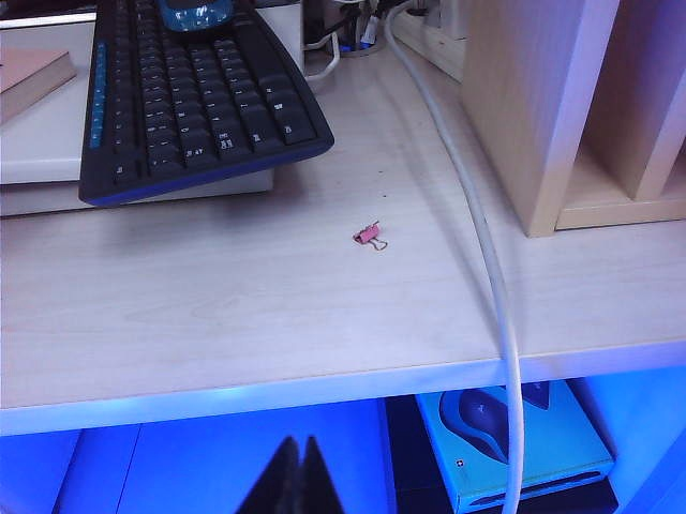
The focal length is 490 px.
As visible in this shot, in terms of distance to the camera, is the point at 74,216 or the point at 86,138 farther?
the point at 74,216

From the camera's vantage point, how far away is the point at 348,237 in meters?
0.332

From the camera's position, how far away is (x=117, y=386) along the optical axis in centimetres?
25.9

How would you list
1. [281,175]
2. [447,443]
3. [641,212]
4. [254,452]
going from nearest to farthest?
[641,212]
[281,175]
[447,443]
[254,452]

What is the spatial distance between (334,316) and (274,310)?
0.036 meters

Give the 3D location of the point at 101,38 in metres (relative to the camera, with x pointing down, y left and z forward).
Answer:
(-0.186, 0.211, 0.417)

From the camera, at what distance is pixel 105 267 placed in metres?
0.324

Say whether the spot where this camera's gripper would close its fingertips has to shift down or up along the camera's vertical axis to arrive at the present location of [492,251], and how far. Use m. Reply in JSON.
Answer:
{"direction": "up", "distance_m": 0.040}

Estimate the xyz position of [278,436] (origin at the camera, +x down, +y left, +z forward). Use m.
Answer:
(0.381, 0.149, 1.030)

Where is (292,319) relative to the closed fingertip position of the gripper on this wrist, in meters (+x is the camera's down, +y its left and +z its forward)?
(0.000, 0.024, 0.188)

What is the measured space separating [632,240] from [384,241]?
0.521 ft

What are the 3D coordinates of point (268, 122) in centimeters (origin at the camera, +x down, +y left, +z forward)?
(-8.0, 4.9, 29.5)

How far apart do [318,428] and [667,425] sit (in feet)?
2.460

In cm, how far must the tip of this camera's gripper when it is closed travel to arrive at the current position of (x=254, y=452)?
100.1

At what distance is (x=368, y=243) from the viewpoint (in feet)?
1.072

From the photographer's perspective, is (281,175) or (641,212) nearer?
(641,212)

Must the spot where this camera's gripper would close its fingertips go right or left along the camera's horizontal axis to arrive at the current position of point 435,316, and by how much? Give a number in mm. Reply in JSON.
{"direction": "right", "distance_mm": 59}

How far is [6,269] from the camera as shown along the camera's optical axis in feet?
1.074

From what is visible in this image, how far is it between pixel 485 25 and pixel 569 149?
14.5cm

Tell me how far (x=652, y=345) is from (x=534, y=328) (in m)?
0.060

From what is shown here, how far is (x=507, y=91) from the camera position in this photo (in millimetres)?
338

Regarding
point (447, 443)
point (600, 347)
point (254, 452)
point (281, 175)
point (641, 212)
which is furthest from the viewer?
point (254, 452)

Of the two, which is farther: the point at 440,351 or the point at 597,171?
the point at 597,171

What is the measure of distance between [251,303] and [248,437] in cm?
83.4

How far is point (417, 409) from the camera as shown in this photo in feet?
1.916

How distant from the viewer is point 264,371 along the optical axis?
0.261 metres

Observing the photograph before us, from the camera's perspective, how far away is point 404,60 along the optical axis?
1.626 ft
